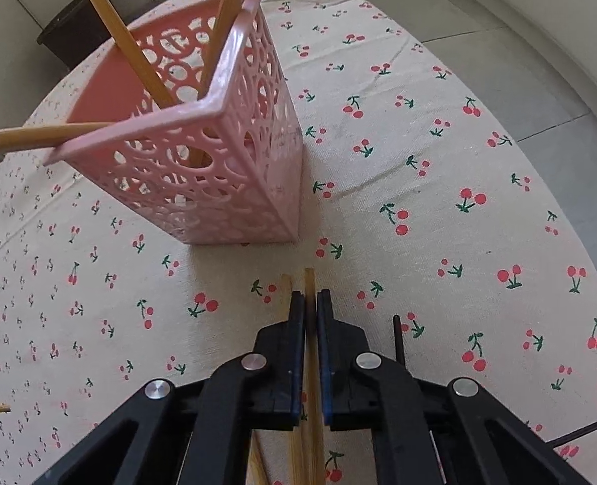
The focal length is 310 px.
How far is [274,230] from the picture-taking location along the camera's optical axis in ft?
0.464

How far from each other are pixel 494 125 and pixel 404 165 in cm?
6.8

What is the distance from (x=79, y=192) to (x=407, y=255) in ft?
0.849

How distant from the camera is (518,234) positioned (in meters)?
0.128

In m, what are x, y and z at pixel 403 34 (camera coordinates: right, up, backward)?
(0.081, 0.162, -0.192)

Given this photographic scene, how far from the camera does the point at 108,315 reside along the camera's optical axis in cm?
17.1

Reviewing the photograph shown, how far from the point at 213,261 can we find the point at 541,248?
0.175 metres

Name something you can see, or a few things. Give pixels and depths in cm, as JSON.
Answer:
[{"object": "cherry-print tablecloth", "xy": [442, 174], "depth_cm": 14.8}]

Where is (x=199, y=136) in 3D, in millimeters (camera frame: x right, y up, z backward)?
(-26, 27, -75)

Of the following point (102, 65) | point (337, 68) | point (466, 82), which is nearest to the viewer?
point (102, 65)

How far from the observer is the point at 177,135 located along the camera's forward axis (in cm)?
7.3

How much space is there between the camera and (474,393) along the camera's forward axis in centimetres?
5.9

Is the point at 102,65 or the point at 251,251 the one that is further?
the point at 251,251

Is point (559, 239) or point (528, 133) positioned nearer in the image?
point (559, 239)

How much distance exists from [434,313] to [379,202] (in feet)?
0.202

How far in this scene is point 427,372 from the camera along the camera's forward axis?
12.2cm

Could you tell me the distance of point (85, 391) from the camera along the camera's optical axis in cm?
16.0

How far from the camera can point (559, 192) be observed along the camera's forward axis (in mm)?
358
